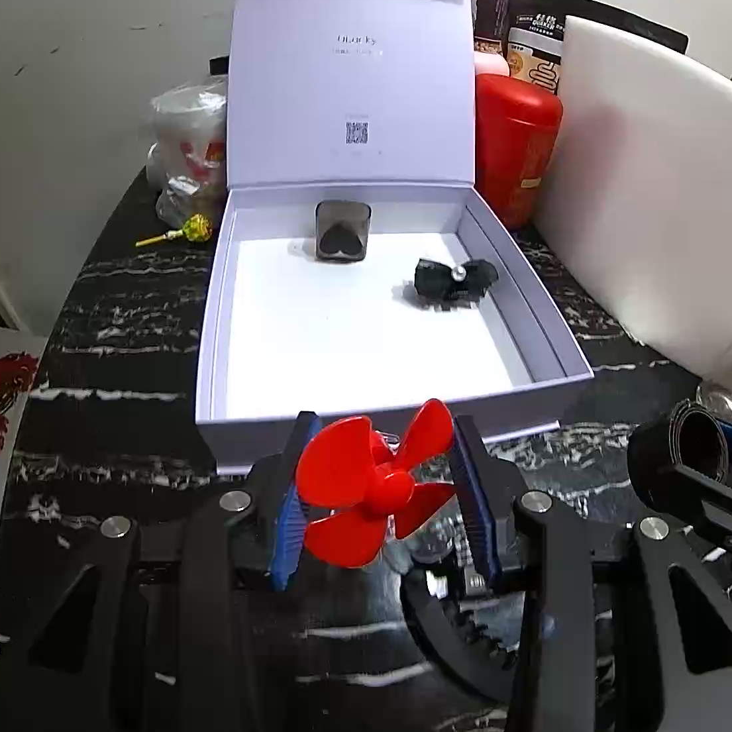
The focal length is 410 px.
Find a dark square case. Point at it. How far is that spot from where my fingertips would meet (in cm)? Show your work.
Where the fingertips would meet: pixel (380, 425), depth ~ 13.1 cm
Dark square case: pixel (342, 232), depth ~ 32.9 cm
Forward = object depth - fingertip depth = 32.9 - 13.1 = 19.8 cm
Right of the fingertips ~ -3.2 cm
Down from the fingertips ~ -10.6 cm
Total distance = sqrt(forward**2 + right**2 + down**2) = sqrt(19.8**2 + (-3.2)**2 + (-10.6)**2) = 22.7 cm
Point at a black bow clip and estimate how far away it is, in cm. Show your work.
Position in the image: (454, 282)
Opposite edges: (413, 284), (492, 285)
Span in the image = sqrt((492 - 413)**2 + (285 - 284)**2) = 79 px
Real span ~ 6.4 cm
Depth = focal length * real span / span in the image = 410 * 6.4 / 79 = 33.2 cm
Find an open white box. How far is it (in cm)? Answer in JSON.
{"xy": [383, 415], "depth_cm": 19.6}
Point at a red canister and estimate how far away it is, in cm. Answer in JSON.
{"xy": [516, 156], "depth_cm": 35.2}
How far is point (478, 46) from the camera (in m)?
0.377
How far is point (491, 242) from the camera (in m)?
0.336
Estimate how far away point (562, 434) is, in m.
0.257
